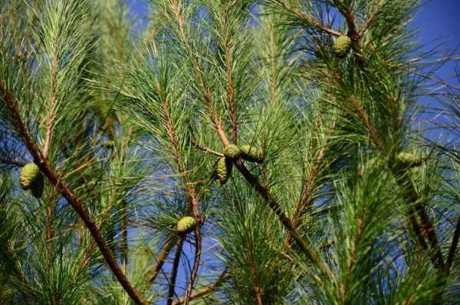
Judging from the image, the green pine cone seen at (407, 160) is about 0.05 m long.
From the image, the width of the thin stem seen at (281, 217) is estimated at 0.02 m.
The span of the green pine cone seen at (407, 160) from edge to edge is 0.03 m.
